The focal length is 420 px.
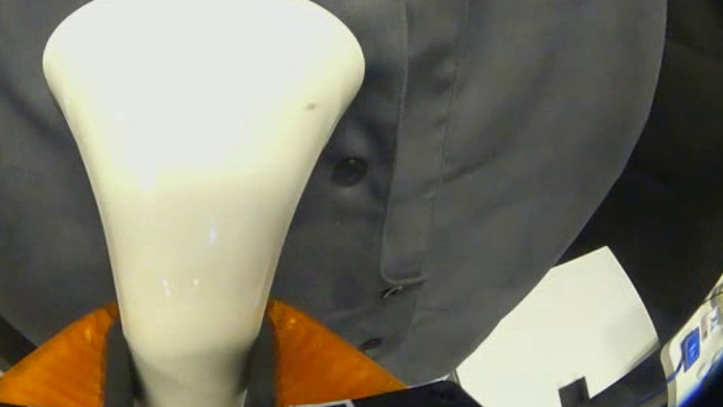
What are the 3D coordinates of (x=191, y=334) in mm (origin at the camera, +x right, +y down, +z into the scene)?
(-43, 44, 106)

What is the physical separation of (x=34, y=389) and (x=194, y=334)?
0.157 ft

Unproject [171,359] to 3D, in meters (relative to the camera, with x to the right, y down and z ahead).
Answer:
(-0.048, 0.054, 0.106)

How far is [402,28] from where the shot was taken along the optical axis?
160mm

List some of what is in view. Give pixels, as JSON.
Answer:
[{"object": "white garment steamer", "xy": [198, 149]}]

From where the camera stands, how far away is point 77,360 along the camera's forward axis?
0.094m

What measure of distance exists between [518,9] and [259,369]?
210mm

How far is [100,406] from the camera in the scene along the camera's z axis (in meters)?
0.078

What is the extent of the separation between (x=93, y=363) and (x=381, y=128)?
15.6 cm

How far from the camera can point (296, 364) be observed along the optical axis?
0.115 metres

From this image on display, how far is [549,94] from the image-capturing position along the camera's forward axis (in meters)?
0.231

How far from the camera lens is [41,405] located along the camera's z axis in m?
0.070

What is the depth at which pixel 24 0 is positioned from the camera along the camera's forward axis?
100 mm

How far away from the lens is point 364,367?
11.4cm
